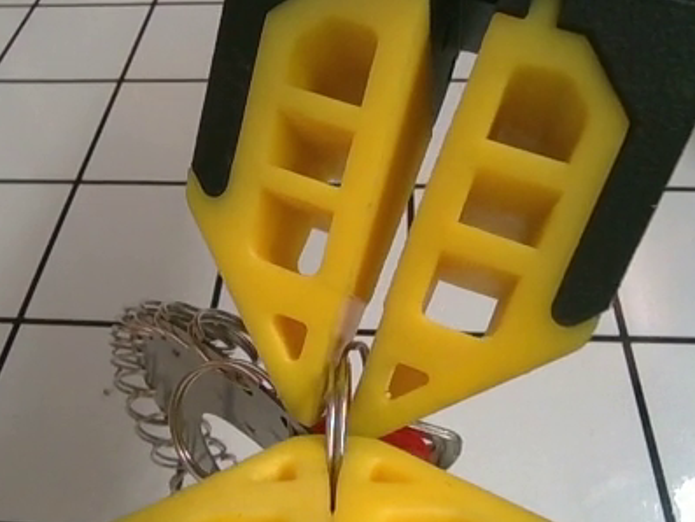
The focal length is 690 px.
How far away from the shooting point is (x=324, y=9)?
0.289ft

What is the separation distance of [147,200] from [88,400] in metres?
0.127

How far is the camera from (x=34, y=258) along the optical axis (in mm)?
374

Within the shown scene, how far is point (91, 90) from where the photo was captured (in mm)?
466

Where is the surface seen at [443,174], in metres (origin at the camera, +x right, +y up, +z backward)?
(0.012, 0.011, -0.087)

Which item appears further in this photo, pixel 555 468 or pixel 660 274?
pixel 660 274

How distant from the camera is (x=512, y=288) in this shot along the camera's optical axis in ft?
0.298

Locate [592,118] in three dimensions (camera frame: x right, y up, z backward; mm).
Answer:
(29, 17, -83)

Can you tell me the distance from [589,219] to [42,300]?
0.331 metres

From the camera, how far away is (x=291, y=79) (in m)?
0.092

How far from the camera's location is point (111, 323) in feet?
1.137

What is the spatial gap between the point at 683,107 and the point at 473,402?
0.816 feet

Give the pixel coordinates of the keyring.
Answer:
(340, 410)

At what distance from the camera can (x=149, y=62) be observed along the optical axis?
0.485m

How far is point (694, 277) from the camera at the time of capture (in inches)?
13.96

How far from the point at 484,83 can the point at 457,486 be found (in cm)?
4.7

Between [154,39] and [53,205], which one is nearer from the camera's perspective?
[53,205]

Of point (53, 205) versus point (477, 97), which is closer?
point (477, 97)
